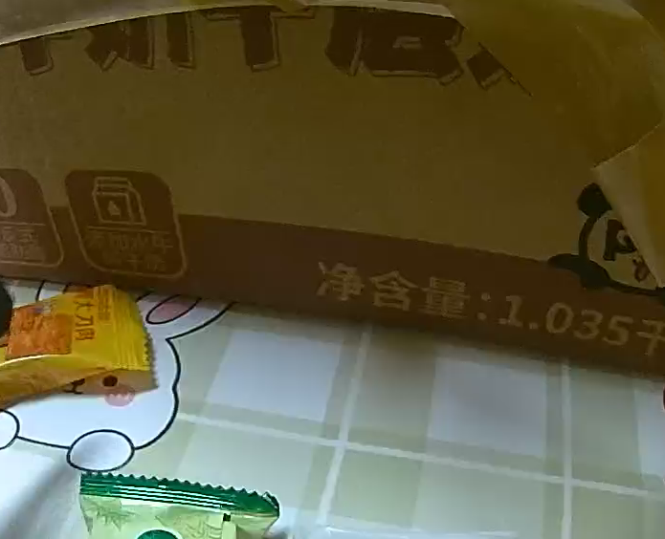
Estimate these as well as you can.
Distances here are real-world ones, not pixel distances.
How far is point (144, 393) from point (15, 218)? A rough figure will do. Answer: About 8 cm
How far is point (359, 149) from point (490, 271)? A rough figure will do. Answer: About 5 cm
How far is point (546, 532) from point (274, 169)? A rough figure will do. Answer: About 13 cm
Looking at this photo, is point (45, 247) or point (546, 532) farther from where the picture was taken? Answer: Point (45, 247)
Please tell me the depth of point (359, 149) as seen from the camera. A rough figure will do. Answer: About 20 cm
